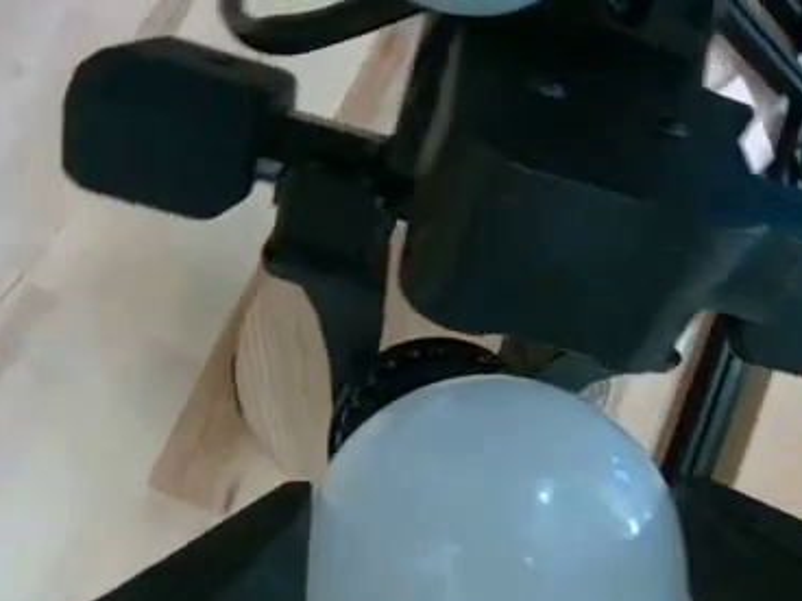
Sideways and up-down adjustment to point the claw at the lightbulb @ (497, 571) in mm? No need to be exact.
Answer: left 3, then down 0
